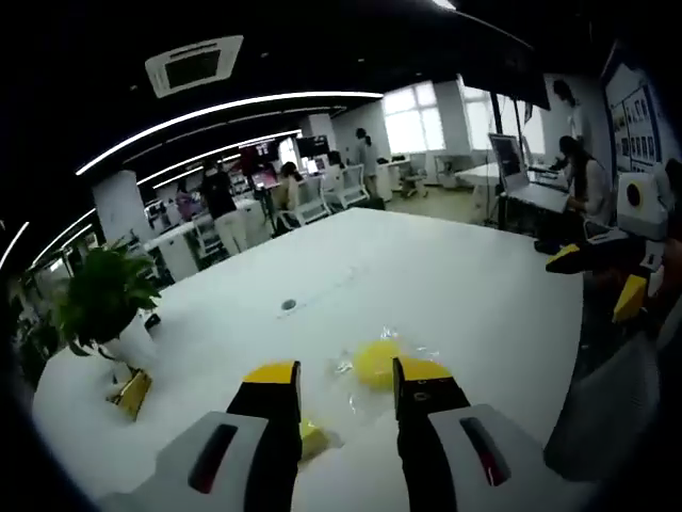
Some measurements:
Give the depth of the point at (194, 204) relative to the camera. 381.7 cm.
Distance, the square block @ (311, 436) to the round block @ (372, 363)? 14.1 cm.
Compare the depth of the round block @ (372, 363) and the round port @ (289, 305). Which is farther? The round port.
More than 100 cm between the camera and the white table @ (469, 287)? No.
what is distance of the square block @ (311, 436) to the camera 20.9 cm.
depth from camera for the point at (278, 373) 8.8 cm.
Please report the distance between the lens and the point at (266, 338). 44.4 cm.
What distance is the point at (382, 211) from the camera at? 113.6 cm.
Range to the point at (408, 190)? 462.5 cm.
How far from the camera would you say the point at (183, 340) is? 46.0 cm.
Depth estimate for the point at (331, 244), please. 85.7 cm.
